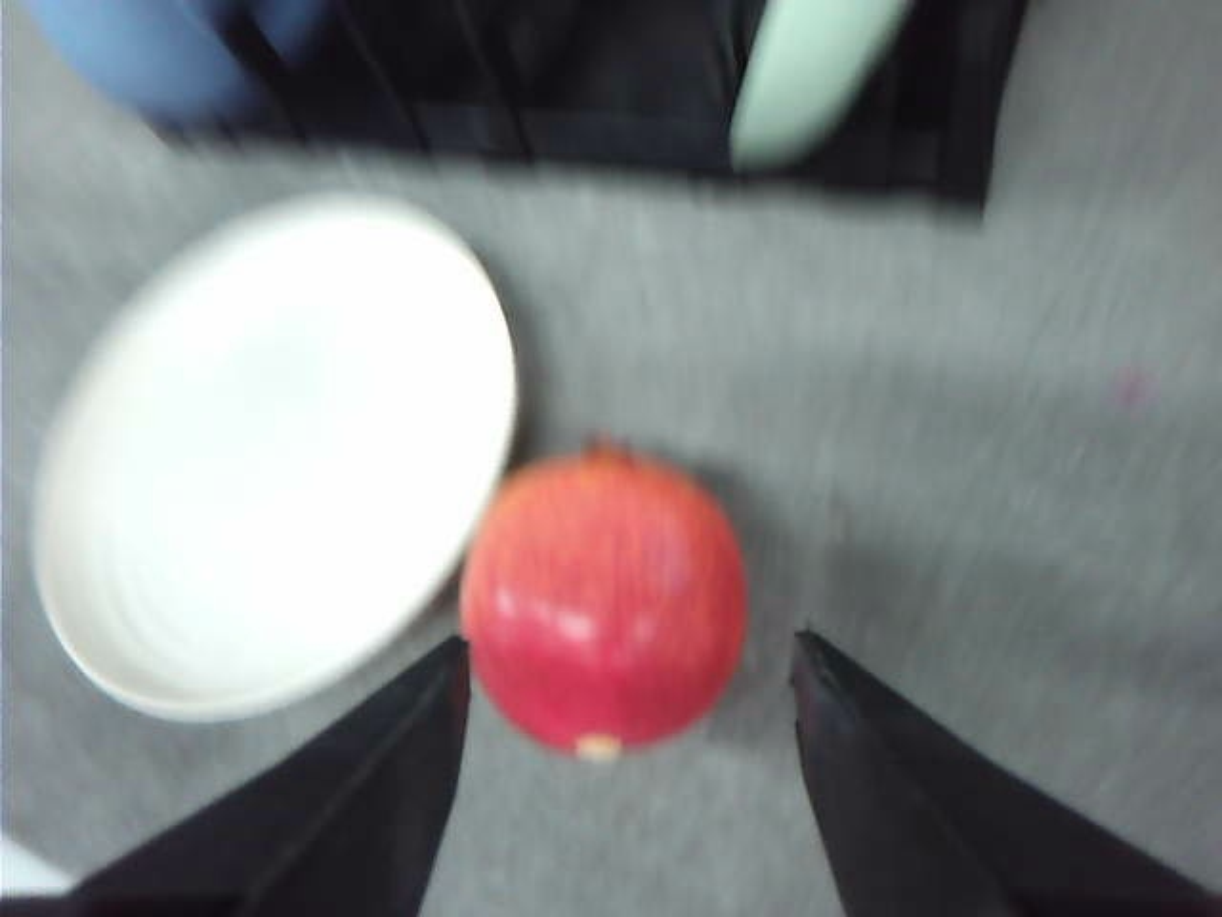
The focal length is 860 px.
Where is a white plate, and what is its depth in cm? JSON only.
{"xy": [266, 447], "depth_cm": 34.2}
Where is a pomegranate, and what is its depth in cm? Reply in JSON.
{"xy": [602, 602], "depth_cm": 20.1}
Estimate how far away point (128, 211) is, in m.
0.426
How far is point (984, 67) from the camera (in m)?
0.231
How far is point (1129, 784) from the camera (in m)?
0.215
